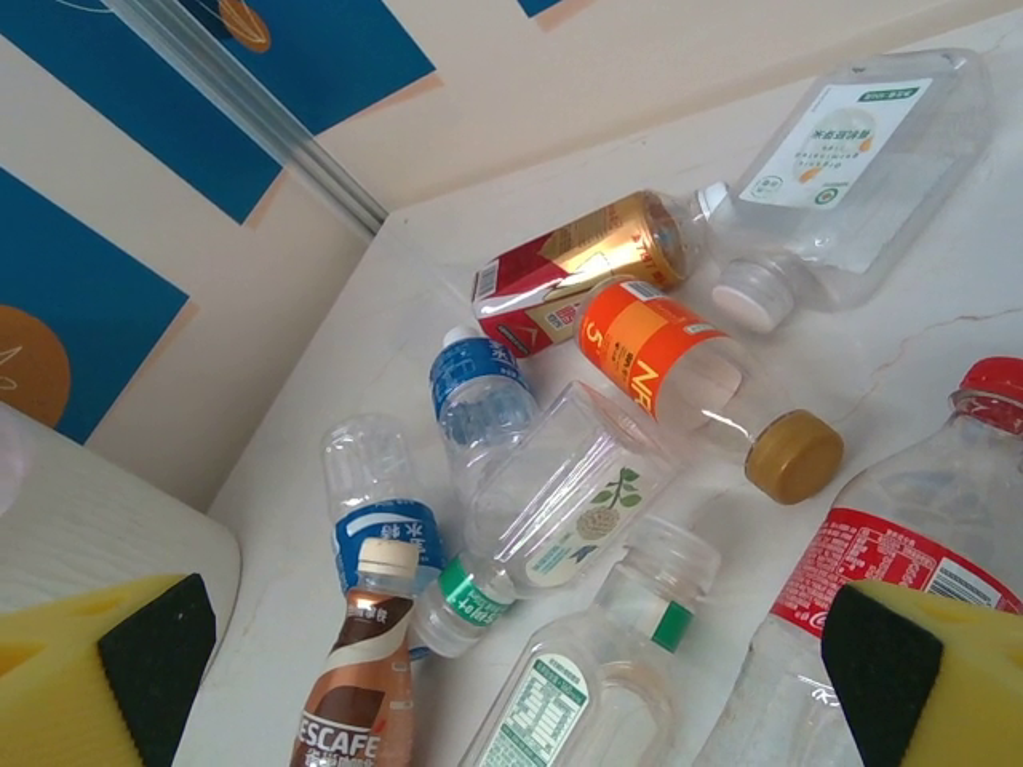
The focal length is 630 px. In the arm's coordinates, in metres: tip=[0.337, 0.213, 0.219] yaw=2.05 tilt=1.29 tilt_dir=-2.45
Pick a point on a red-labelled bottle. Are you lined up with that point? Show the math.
Red-labelled bottle: at (895, 560)
Where the gripper would land if lowered vertically: below the picture
Error right in the picture ≈ 0.044 m
Error up in the picture ≈ 0.056 m
Picture right, in the arm's axes = (cos(yaw), sin(yaw)) = (cos(2.05), sin(2.05)) = (-0.461, 0.887)
Picture up, in the arm's axes = (-sin(yaw), cos(yaw)) = (-0.887, -0.461)
Move = error right × picture right + error up × picture up = 0.044 × (-0.461, 0.887) + 0.056 × (-0.887, -0.461) = (-0.070, 0.013) m
New position = tip + move = (0.337, 0.213) + (-0.070, 0.013) = (0.267, 0.226) m
Length of the move = √((-0.070)² + 0.013²) = 0.071 m
Lined up (within 0.02 m)? 0.071 ≥ 0.02, so no
